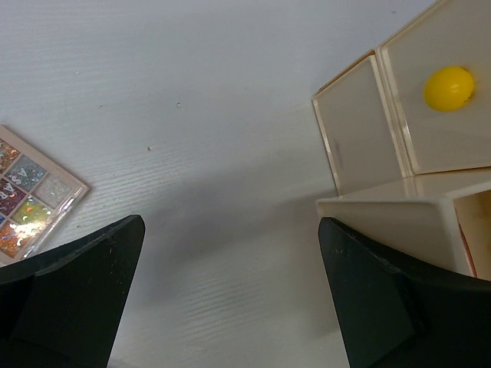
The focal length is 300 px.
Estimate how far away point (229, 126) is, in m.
0.226
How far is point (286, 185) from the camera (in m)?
0.234
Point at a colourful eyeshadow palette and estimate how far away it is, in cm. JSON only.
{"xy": [31, 204], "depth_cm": 19.3}
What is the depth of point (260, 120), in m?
0.232
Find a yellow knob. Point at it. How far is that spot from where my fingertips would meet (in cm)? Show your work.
Where the fingertips would meet: at (231, 223), depth ≈ 14.9 cm
Yellow knob: at (449, 87), depth ≈ 12.7 cm
Forward = object depth - fingertip depth = 12.7 - 14.9 = -2.2 cm
Right of the fingertips ≈ 9.5 cm
Down from the fingertips ≈ -6.1 cm
Distance = √(forward² + right² + down²) = √((-2.2)² + 9.5² + (-6.1)²) = 11.5 cm
